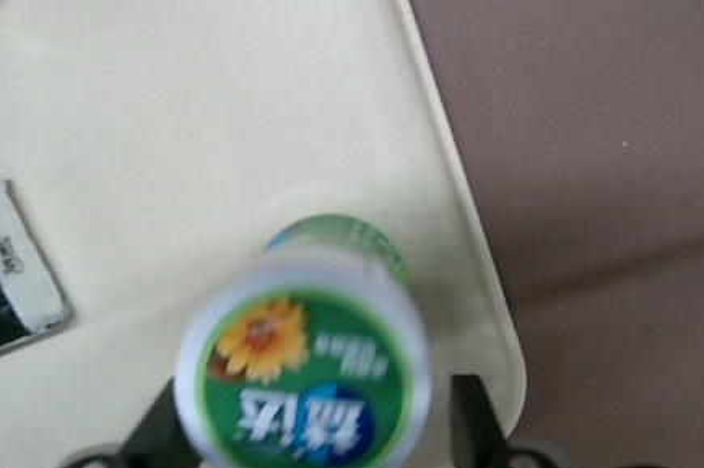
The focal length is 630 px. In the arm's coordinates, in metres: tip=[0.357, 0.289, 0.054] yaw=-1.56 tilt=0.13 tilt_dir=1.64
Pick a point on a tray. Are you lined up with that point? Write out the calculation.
Tray: pixel (166, 82)
Spot straight below the gripper: (330, 396)
Error right in the picture: about -0.064 m
Error up in the picture: about 0.081 m
Picture right, in the arm's axes = (cos(yaw), sin(yaw)) = (cos(-1.56), sin(-1.56)) = (0.011, -1.000)
Picture up, in the arm's axes = (-sin(yaw), cos(yaw)) = (1.000, 0.011)
Move = error right * picture right + error up * picture up = -0.064 * (0.011, -1.000) + 0.081 * (1.000, 0.011) = (0.080, 0.065) m
New position = tip + move = (0.357, 0.289) + (0.080, 0.065) = (0.437, 0.354) m
Distance to move = sqrt(0.080^2 + 0.065^2) = 0.103 m
Lined up (within 0.02 m)? 0.103 >= 0.02, so no
